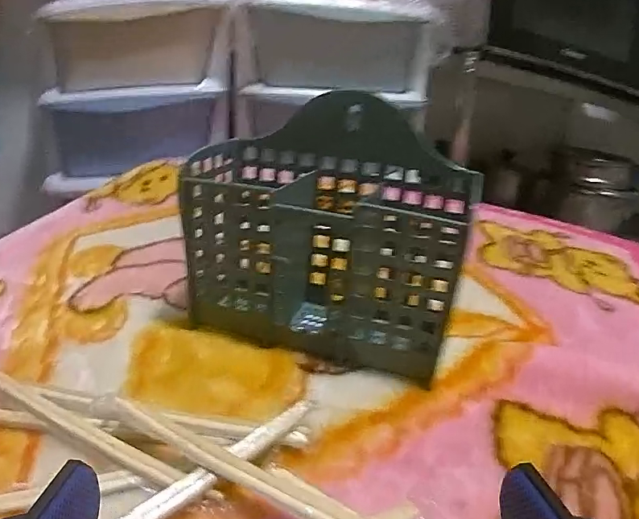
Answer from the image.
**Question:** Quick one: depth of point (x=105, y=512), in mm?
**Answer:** I'd say 186 millimetres.

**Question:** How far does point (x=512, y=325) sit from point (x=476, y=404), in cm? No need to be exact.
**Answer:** They're about 12 centimetres apart.

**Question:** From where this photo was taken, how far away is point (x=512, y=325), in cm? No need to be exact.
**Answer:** Somewhere near 37 centimetres.

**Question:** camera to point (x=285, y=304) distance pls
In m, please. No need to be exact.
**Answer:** Maybe 0.31 metres.

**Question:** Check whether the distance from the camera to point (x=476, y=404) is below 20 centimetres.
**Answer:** No

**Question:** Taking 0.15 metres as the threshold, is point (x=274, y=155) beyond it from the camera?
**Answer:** Yes

